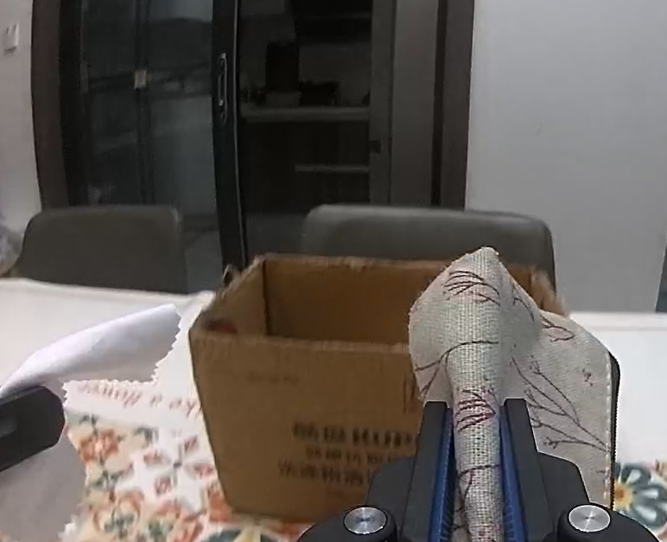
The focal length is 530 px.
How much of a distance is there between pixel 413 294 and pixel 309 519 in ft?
0.63

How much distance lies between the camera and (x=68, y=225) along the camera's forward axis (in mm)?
847

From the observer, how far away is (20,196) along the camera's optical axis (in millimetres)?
1830

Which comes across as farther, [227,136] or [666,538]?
[227,136]

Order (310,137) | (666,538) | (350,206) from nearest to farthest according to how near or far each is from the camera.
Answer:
1. (666,538)
2. (350,206)
3. (310,137)

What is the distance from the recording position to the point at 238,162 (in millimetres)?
1671

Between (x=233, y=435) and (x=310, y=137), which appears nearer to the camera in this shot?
(x=233, y=435)

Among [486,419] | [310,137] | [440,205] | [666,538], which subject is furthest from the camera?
[310,137]

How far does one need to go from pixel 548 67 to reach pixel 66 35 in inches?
65.59

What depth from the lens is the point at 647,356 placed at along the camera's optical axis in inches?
20.51

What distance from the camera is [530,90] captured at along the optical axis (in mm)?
1249

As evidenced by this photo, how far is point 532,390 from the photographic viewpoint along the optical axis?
112mm

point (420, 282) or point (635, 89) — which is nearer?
point (420, 282)

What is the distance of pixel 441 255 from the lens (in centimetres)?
71.6

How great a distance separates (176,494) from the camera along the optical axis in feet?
1.28

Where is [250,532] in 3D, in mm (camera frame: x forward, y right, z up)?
(352, -69, -185)

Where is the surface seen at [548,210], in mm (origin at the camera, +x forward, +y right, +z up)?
(1346, 573, 166)

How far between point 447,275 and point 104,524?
36.9cm

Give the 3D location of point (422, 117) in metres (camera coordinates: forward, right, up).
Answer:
(1.498, 0.248, 0.450)

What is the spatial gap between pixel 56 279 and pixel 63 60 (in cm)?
127.5

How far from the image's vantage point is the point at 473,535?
3.51 inches

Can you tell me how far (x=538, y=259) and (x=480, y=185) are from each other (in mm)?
745
